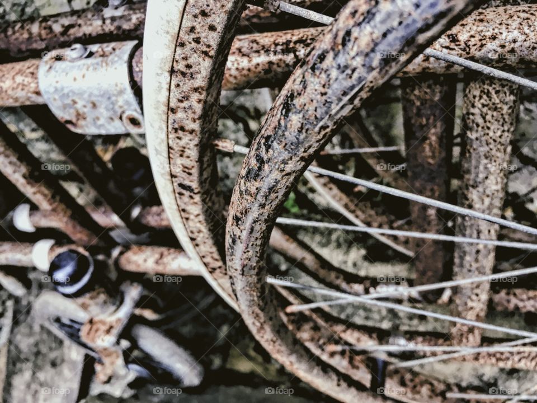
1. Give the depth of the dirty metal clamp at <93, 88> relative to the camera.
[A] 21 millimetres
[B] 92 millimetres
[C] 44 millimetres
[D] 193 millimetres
[D] 193 millimetres
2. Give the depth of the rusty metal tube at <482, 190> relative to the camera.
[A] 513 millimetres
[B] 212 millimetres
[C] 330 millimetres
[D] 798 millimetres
[B] 212 millimetres
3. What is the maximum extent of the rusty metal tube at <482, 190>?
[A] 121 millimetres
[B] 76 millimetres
[A] 121 millimetres
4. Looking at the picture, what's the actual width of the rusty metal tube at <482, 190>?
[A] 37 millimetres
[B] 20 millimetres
[B] 20 millimetres
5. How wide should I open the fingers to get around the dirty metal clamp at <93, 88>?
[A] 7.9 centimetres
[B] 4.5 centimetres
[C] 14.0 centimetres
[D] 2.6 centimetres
[B] 4.5 centimetres
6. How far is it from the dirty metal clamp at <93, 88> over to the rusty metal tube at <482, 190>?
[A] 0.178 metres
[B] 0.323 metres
[A] 0.178 metres
